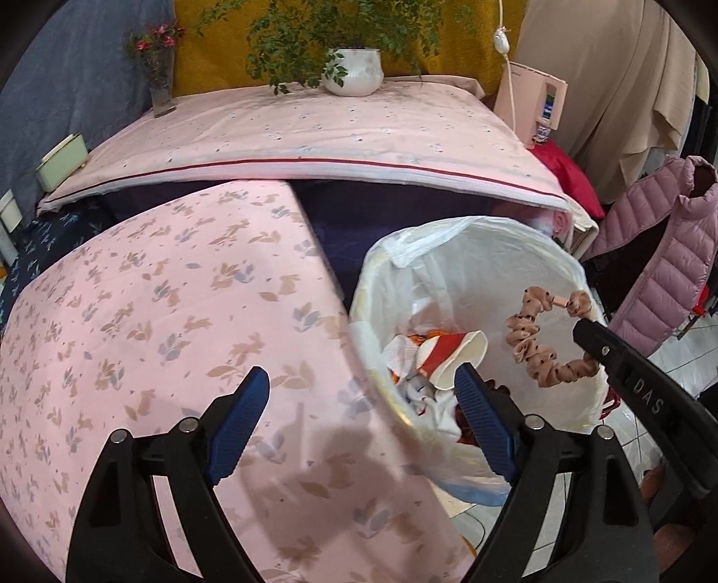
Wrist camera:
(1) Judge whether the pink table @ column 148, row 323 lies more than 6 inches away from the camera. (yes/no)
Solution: yes
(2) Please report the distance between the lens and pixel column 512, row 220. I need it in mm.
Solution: Maybe 268 millimetres.
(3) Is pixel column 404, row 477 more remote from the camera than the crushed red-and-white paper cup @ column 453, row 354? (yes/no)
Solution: no
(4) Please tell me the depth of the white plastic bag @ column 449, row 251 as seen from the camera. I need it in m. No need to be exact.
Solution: 0.30 metres or so.
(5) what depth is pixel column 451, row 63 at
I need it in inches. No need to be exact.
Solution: Around 25 inches.
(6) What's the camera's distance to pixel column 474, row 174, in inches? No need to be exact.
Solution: Depth: 13 inches.
